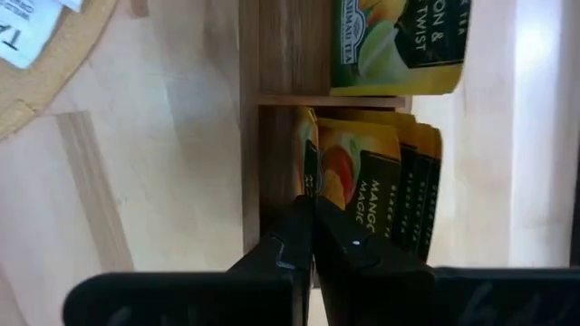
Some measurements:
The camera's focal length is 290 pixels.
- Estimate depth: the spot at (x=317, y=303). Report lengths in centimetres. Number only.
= 21.0
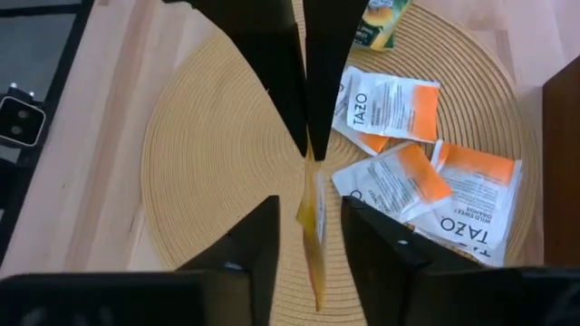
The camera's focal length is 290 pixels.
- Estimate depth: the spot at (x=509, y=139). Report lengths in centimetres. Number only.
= 26.0
